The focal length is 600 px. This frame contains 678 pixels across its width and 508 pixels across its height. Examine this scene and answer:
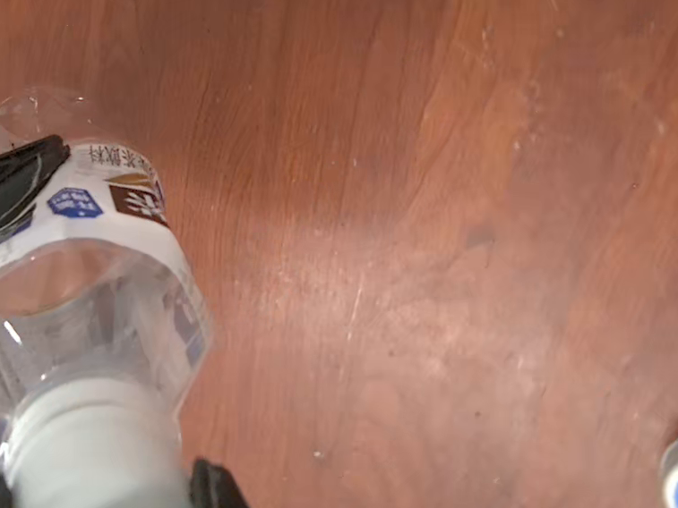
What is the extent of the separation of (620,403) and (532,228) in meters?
0.060

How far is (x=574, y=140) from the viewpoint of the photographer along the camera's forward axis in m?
0.241

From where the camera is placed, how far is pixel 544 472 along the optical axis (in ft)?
0.907

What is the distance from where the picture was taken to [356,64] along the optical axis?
0.845ft

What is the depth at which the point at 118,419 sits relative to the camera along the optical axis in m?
0.093

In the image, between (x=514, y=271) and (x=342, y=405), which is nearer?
(x=514, y=271)

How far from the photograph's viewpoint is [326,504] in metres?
0.320

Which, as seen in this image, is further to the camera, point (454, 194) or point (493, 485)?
point (493, 485)

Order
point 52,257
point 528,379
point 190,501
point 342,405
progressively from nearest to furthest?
1. point 190,501
2. point 52,257
3. point 528,379
4. point 342,405

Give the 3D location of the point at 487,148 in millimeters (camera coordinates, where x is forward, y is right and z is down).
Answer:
(250, 49, -37)

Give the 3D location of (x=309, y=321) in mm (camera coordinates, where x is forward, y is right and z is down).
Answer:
(297, -16, 28)

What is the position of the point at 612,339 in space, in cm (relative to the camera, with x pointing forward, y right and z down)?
(25.5, 8.3, 2.4)

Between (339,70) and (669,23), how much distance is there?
10.0 centimetres

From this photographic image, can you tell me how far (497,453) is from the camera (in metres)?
0.282

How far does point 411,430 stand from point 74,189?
0.192 meters

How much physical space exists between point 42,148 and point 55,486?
0.096 m

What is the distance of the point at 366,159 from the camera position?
0.875ft

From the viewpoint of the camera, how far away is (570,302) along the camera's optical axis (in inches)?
10.08

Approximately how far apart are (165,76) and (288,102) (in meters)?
0.069

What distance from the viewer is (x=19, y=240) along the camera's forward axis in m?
0.129

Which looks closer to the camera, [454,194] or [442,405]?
[454,194]

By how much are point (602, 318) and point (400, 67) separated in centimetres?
10.4

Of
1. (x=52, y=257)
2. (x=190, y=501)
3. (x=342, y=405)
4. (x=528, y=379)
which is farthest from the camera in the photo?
(x=342, y=405)
